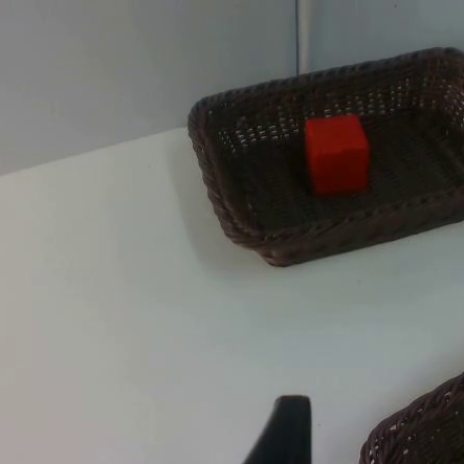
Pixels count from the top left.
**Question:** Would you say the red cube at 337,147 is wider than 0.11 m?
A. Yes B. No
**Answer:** B

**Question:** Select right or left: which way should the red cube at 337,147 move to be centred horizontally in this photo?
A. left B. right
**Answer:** A

